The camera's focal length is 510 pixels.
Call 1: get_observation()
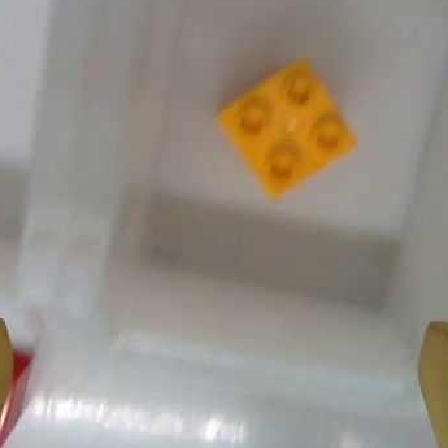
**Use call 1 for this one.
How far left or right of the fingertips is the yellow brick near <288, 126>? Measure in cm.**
2.2 centimeters right

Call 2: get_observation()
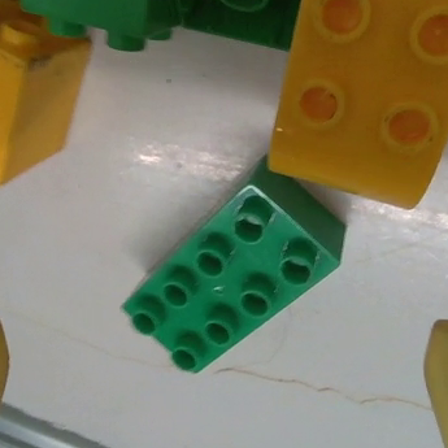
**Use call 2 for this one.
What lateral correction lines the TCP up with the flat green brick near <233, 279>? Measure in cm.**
0.4 centimeters right

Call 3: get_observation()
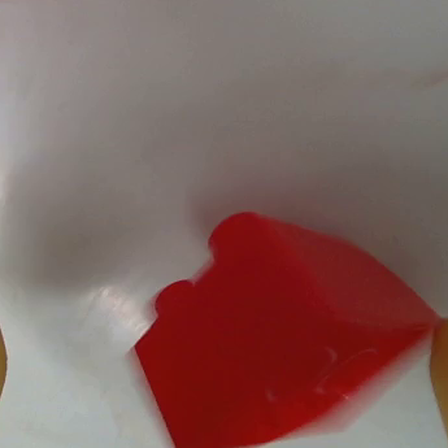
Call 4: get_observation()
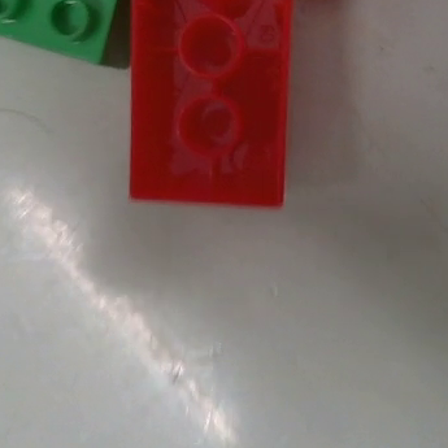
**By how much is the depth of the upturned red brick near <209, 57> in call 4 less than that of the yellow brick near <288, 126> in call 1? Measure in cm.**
5.2 centimeters

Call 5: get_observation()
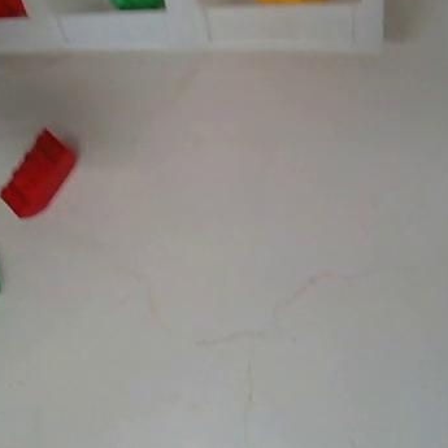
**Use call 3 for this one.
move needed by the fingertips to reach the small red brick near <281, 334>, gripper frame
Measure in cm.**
0.9 centimeters right, then 1.7 centimeters up, then 1.5 centimeters back

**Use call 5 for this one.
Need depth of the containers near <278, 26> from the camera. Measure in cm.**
30.0 centimeters

